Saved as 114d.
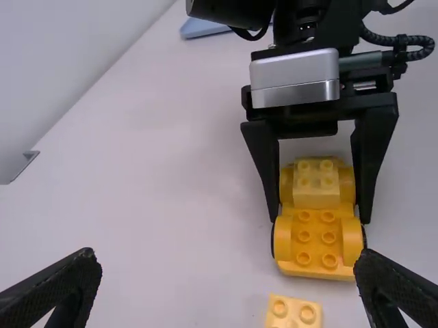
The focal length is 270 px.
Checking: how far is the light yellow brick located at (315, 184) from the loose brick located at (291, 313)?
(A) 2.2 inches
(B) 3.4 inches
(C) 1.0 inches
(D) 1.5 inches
B
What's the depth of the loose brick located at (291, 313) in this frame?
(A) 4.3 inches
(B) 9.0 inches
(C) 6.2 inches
C
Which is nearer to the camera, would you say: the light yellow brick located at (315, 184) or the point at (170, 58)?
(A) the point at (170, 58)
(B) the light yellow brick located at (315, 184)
B
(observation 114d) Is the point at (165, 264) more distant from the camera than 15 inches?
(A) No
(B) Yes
A
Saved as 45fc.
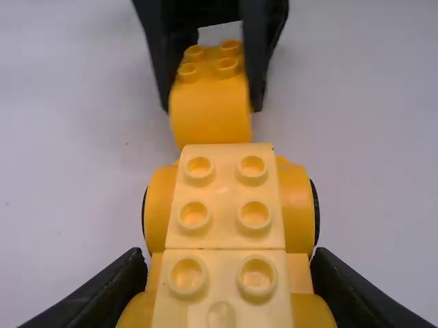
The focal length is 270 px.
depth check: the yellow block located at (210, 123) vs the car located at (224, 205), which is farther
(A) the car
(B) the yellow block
B
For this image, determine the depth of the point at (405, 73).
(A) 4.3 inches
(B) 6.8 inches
B
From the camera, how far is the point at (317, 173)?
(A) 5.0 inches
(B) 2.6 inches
A
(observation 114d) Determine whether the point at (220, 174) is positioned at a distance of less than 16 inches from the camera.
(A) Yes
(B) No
A
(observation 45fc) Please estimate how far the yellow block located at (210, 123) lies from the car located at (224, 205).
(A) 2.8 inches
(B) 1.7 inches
B
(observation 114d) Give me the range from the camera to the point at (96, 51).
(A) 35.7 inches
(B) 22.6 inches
B
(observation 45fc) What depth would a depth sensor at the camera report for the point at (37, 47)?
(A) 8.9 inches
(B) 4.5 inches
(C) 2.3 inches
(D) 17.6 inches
A
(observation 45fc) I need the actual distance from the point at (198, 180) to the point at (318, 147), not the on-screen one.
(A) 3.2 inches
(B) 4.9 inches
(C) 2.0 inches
A
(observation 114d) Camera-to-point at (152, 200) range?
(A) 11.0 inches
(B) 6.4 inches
A
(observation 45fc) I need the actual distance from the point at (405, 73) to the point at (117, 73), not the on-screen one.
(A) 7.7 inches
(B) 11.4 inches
A
